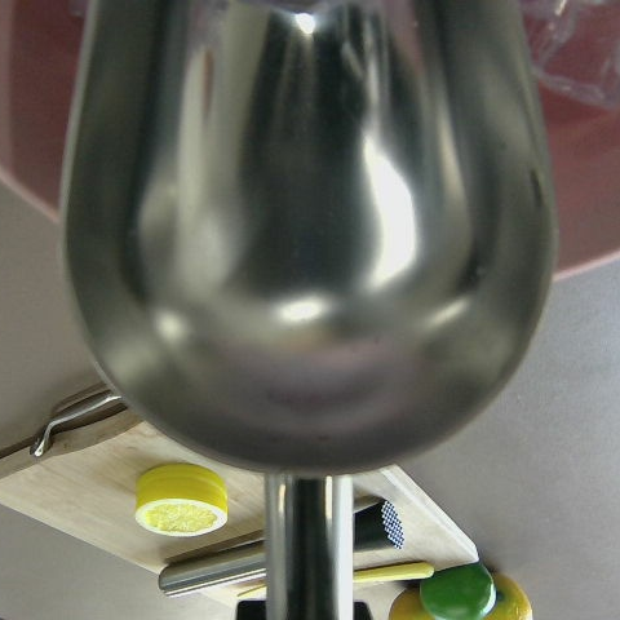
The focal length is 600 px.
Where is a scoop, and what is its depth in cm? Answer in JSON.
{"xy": [308, 199], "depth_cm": 11.2}
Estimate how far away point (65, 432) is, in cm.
37.0
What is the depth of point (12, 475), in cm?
38.2
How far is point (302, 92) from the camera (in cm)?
10.3
